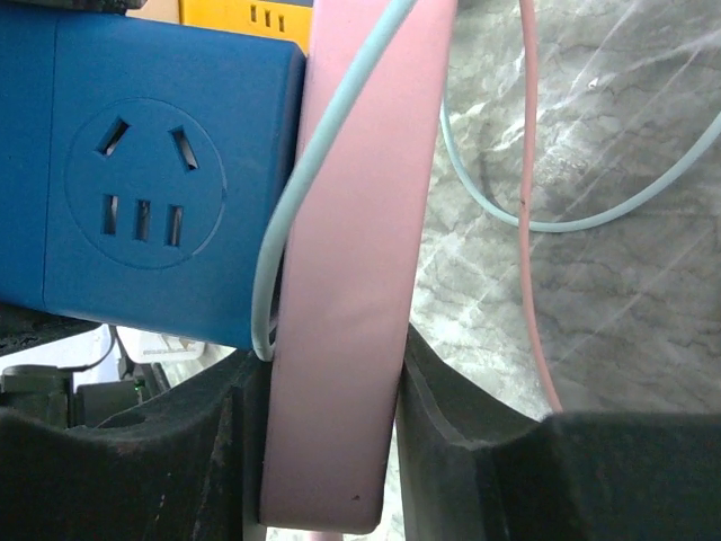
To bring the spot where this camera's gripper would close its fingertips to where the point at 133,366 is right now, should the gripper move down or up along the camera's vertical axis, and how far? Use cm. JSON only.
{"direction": "down", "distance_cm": 9.0}

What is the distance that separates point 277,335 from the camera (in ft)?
0.33

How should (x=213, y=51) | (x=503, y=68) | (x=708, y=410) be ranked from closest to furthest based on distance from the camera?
(x=213, y=51) < (x=708, y=410) < (x=503, y=68)

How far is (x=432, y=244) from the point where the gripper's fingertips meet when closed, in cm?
6.9

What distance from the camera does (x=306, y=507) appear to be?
0.347ft

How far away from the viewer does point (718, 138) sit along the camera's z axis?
0.12 metres

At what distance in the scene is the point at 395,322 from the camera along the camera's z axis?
0.10 metres

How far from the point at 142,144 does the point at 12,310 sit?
4.7cm

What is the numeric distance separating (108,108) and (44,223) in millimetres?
25

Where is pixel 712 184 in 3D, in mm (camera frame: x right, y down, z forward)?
(90, -22, 124)

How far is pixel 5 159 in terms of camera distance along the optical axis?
8.9 centimetres

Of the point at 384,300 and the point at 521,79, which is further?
the point at 521,79

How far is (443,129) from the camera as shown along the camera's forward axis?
199 mm

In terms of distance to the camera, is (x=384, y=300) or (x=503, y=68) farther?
(x=503, y=68)

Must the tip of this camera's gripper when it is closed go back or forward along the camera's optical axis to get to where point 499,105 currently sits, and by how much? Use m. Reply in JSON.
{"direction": "forward", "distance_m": 0.028}

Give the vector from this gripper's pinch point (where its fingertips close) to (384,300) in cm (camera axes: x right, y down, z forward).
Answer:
(1.1, -1.2, -5.4)

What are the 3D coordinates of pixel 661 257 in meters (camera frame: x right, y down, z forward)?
(0.082, -0.004, 0.133)

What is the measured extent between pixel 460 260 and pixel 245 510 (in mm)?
124

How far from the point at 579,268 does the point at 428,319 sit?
0.221 ft

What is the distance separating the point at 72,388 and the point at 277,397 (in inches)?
17.99

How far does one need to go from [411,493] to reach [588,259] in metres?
0.09

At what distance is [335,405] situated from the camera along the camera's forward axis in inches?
3.96

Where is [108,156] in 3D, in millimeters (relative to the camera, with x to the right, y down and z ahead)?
(-45, -21, 87)

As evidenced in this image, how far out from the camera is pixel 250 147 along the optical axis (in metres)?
0.09

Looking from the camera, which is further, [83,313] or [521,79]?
[521,79]

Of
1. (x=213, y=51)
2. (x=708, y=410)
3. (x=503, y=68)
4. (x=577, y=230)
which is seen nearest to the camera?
(x=213, y=51)

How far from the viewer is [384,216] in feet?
0.31
